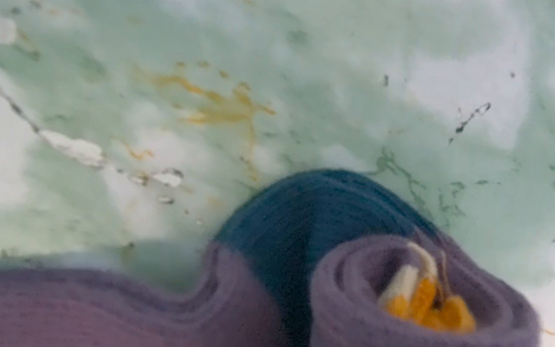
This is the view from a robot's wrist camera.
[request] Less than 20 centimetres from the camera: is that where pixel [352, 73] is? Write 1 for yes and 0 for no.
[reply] 1
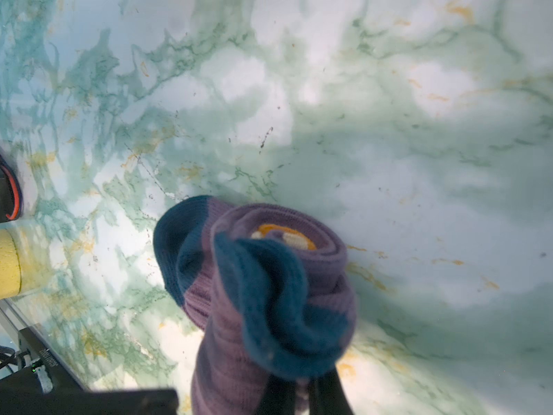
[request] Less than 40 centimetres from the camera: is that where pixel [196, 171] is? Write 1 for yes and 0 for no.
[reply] 1
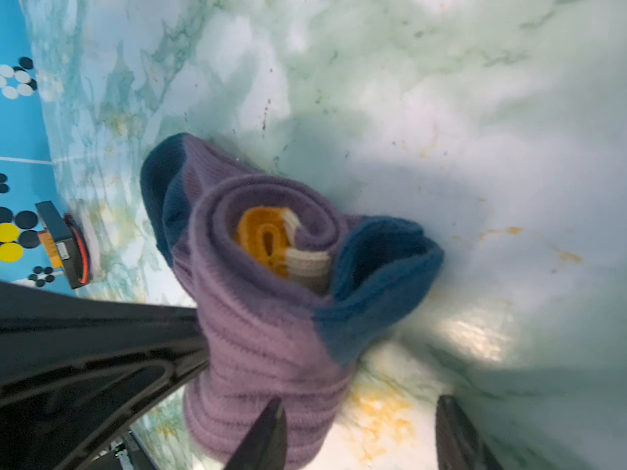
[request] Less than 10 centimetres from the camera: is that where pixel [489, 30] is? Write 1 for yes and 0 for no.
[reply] 1
